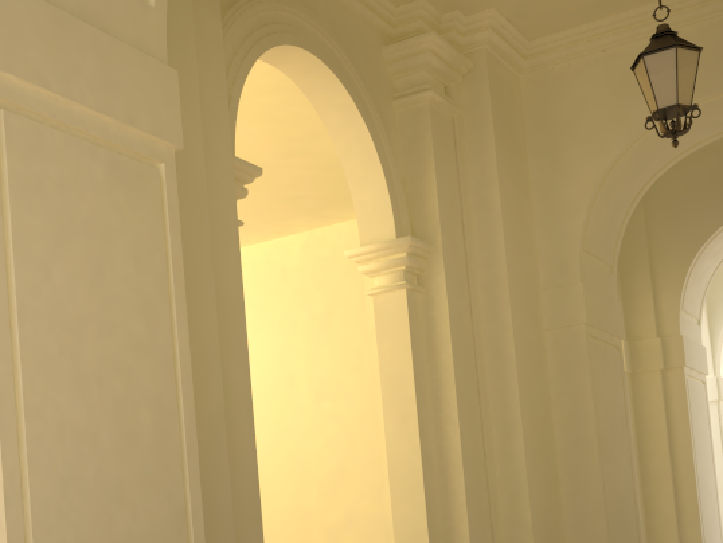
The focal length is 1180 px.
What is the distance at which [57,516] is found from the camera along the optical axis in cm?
491

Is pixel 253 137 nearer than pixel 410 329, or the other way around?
pixel 410 329

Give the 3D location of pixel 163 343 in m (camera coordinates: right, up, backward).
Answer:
(-0.99, -0.35, -5.86)

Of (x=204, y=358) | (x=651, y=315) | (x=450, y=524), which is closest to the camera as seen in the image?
(x=204, y=358)

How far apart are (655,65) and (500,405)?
4.08 m

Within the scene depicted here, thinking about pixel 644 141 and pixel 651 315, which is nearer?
pixel 644 141

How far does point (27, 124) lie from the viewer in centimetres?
531

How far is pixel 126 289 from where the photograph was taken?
569 cm

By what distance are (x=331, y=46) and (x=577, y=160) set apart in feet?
11.1

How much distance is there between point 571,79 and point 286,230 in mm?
7358

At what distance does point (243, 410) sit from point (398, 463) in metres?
3.38

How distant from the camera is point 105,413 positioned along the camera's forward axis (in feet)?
17.6

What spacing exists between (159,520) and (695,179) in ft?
41.9

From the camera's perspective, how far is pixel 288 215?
1865 centimetres

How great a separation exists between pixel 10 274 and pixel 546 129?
8872mm

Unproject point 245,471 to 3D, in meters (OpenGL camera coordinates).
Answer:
(-0.76, -1.31, -7.66)

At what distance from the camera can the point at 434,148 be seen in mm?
11690

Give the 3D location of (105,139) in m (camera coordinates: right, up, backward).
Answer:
(-1.23, 0.63, -5.80)

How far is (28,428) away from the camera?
4.88m

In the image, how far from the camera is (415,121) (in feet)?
38.7

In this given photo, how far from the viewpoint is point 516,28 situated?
12.8 m

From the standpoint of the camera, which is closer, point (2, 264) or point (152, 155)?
point (2, 264)

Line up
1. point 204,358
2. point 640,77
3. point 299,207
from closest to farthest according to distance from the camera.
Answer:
point 204,358 → point 640,77 → point 299,207
